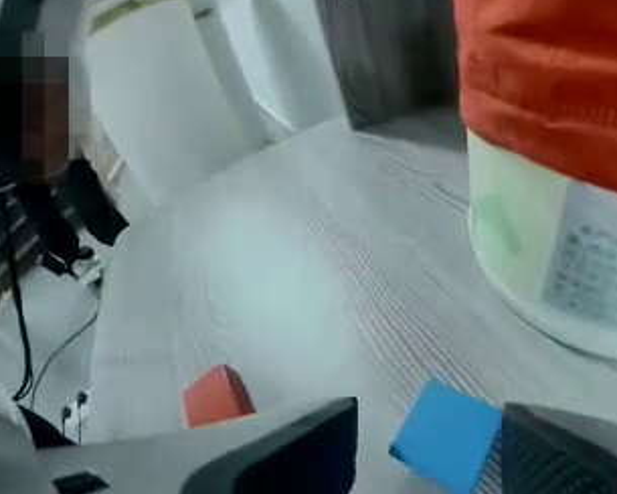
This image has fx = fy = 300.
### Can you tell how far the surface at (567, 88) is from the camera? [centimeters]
4.7 centimeters.

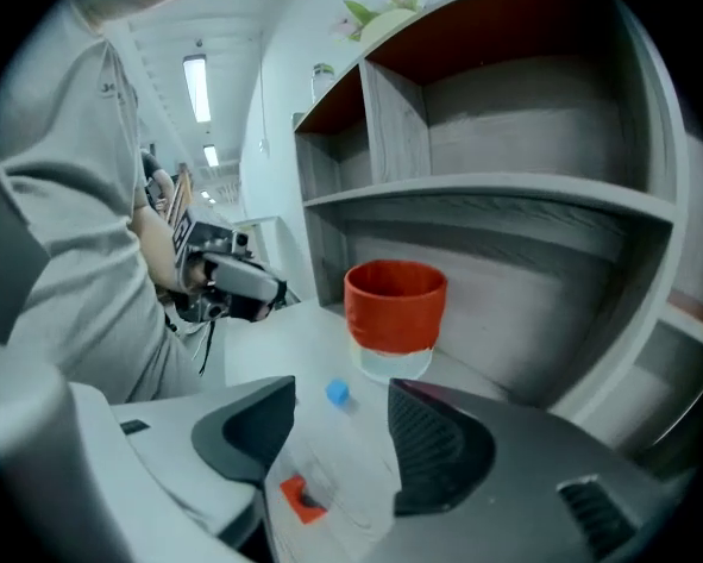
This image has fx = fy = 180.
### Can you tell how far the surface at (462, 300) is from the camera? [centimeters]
30.9 centimeters.

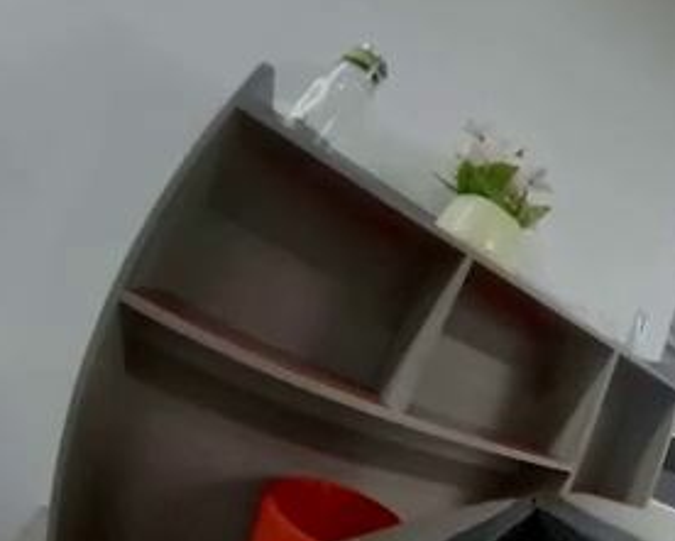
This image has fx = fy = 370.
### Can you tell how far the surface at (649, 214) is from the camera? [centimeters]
65.2 centimeters.

